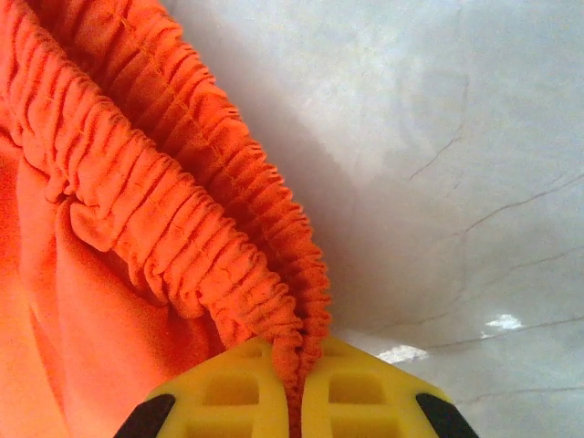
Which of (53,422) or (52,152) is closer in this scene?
(52,152)

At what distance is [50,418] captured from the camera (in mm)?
143

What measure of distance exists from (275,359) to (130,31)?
0.082 metres

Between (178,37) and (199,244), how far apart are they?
0.049 m

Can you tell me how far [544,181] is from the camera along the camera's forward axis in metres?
0.066

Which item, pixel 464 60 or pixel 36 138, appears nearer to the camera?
pixel 464 60

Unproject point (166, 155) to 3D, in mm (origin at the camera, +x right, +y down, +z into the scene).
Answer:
(-29, -16, 86)

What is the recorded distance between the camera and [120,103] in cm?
9.1

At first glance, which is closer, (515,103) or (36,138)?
(515,103)

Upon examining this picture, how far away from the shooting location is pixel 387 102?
0.073 meters

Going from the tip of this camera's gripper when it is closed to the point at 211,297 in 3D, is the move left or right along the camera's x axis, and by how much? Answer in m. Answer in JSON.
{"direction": "left", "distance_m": 0.021}

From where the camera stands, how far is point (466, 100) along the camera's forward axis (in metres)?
0.067

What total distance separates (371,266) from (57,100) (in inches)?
3.44

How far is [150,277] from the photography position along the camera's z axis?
0.098 m

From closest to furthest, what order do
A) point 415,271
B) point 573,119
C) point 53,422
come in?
point 573,119, point 415,271, point 53,422

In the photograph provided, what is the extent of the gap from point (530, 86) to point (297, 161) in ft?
0.159

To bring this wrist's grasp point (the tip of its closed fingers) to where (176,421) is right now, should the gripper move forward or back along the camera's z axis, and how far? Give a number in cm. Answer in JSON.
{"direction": "back", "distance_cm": 3.7}

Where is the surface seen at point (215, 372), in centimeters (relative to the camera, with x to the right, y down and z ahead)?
(-1.4, 3.0, 7.1)

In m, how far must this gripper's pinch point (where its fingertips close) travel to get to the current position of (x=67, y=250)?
0.071

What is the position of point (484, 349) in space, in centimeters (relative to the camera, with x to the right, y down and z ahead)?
(4.6, 3.0, 8.3)

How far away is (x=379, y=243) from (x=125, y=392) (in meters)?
0.093

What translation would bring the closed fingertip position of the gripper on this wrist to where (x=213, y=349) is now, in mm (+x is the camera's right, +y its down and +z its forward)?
(-23, 2, 11)

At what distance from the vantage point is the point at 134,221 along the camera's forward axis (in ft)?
0.303

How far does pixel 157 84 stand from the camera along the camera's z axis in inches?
3.41

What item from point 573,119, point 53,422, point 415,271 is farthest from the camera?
point 53,422

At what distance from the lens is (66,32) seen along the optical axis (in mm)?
90
